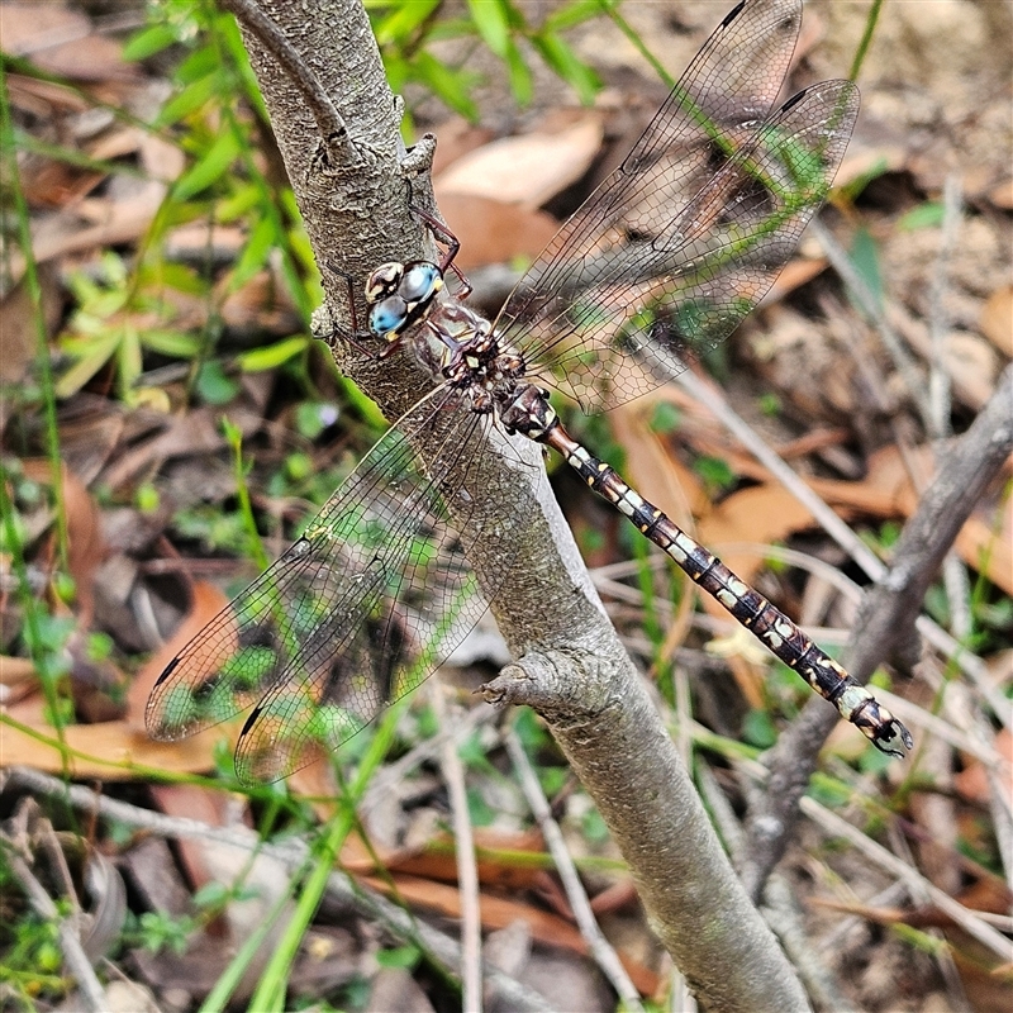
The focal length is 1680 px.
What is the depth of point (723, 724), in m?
0.22
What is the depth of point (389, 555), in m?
0.18
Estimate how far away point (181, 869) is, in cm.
20.6
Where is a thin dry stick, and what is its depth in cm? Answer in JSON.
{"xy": [945, 389], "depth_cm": 23.1}
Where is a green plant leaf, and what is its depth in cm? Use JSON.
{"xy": [868, 262], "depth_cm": 25.6}
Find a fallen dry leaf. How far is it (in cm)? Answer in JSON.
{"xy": [526, 165], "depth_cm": 26.1}
